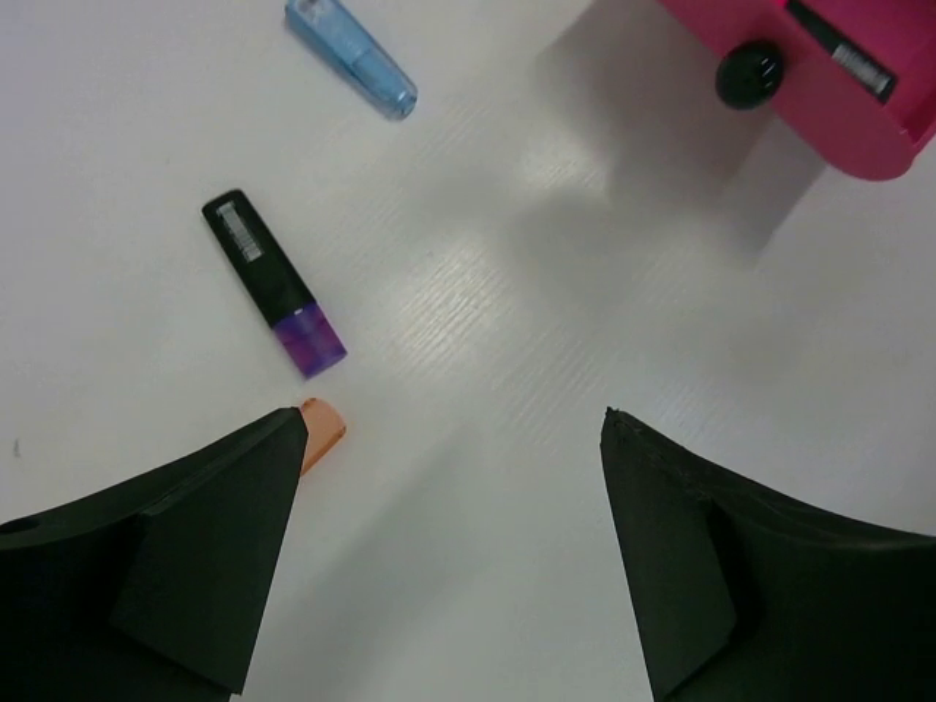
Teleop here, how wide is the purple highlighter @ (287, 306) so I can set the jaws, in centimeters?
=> approximately 2.6 centimeters
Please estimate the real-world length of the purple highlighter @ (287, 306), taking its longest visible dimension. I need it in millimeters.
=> approximately 105 millimeters
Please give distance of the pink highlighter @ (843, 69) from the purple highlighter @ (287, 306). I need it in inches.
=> approximately 11.4 inches
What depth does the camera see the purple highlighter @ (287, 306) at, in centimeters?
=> approximately 29.7 centimeters
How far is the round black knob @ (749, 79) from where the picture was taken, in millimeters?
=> approximately 270 millimeters
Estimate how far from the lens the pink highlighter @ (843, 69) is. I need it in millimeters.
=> approximately 260 millimeters
